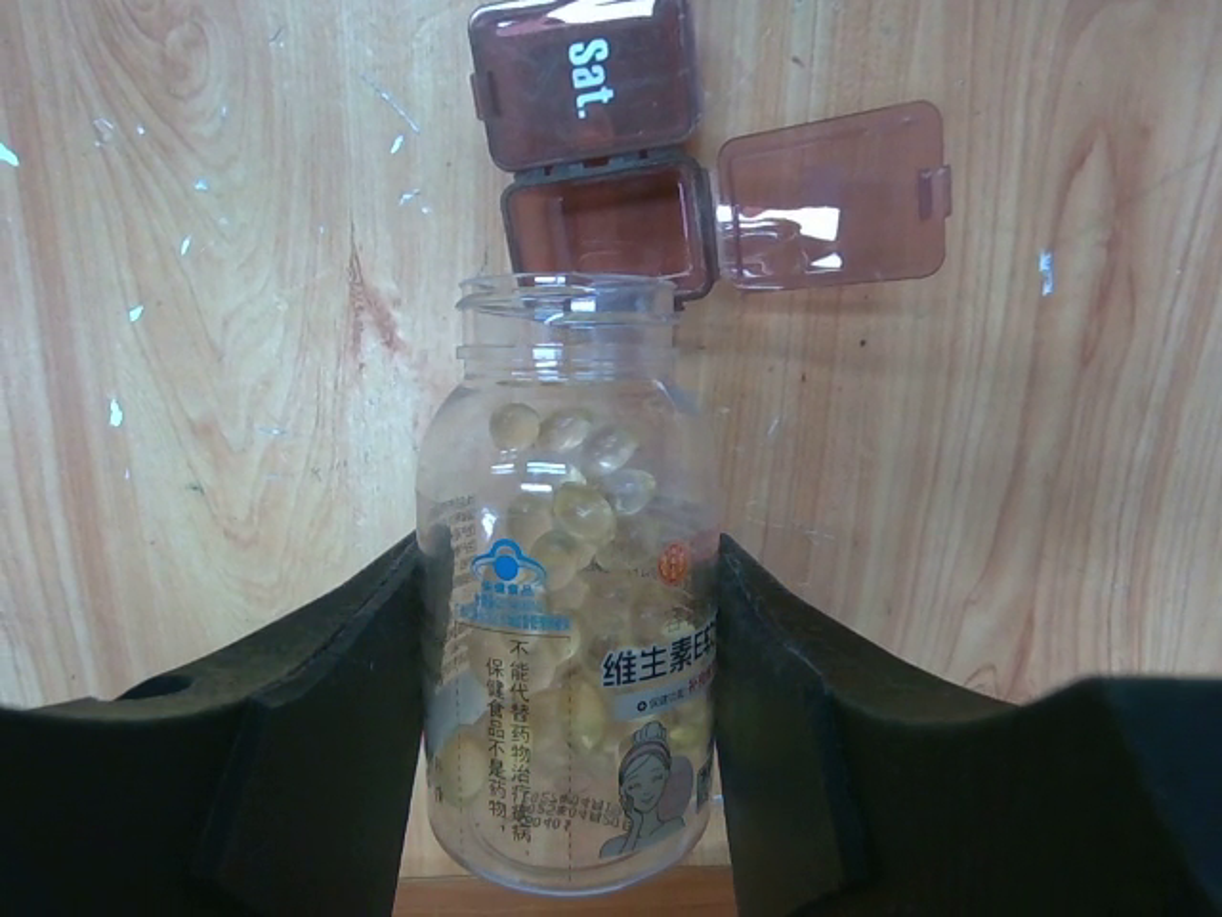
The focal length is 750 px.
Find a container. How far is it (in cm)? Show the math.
Pixel: (566, 488)
Edges: (426, 584), (711, 584)
Size in pixels = 711 - 426 = 285 px
Physical size: about 4.4 cm
Distance = focal length * physical size / size in pixels = 750 * 4.4 / 285 = 11.6 cm
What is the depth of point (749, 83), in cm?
15.1
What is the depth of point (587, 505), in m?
0.105
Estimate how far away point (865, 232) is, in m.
0.126
